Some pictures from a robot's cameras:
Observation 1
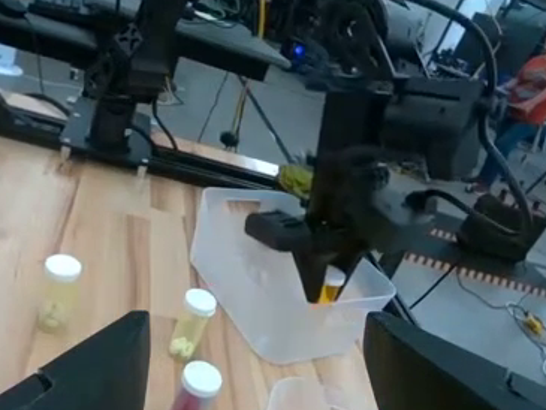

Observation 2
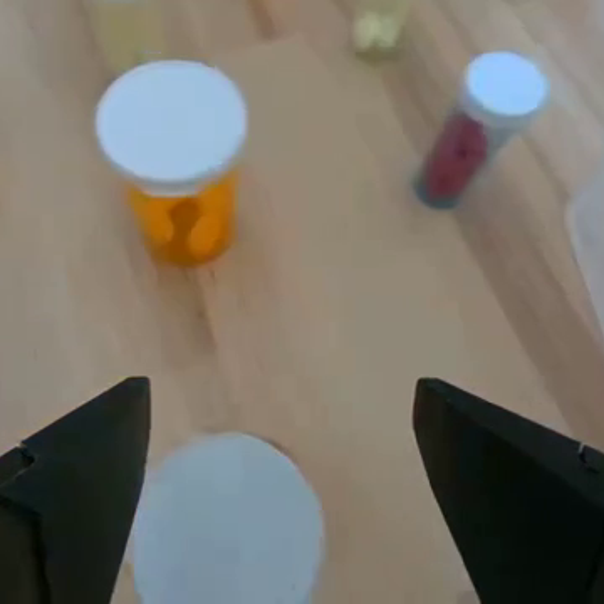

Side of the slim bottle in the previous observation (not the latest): left.
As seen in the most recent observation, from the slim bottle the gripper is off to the left.
